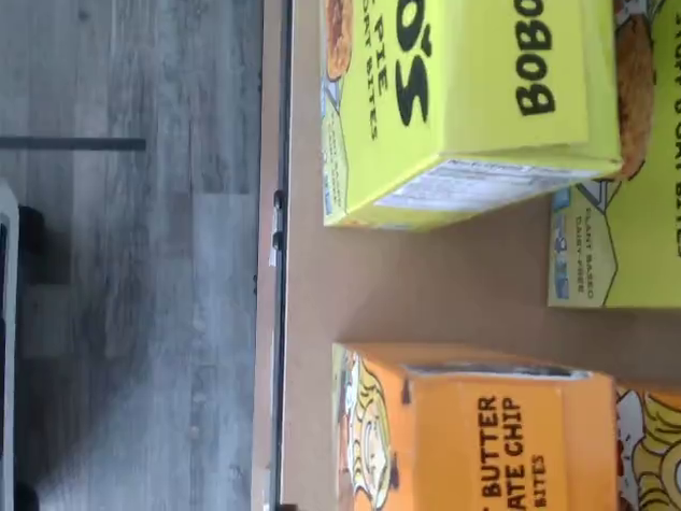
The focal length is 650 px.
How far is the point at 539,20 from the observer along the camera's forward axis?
15.6 centimetres

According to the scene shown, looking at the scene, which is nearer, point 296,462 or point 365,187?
point 365,187

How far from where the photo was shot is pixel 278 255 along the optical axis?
1.042ft

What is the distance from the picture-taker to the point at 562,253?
0.992 feet

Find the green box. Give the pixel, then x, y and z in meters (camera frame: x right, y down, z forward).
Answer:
(460, 94), at (0.028, -0.037, 0.151)

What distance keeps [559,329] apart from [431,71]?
0.634ft

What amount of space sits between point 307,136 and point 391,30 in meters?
0.120

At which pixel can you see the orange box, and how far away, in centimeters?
(480, 438), 14.6 centimeters

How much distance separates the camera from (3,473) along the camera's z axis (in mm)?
695

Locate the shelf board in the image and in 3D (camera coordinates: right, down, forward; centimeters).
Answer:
[427,298], at (4.1, 2.0, 30.4)

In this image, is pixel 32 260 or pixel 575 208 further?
pixel 32 260

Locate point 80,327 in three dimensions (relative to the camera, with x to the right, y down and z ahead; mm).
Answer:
(-388, 108, 977)

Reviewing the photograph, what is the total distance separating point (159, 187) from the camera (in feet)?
3.329

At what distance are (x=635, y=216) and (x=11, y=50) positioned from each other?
101.1cm

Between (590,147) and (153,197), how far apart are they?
36.44 inches

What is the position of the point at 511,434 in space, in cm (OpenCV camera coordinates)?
(3.9, 4.1, 14.7)

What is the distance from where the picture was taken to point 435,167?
0.542 feet

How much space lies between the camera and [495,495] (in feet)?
0.475

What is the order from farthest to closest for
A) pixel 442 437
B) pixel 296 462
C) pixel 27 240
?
pixel 27 240, pixel 296 462, pixel 442 437

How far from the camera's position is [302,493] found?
11.33 inches
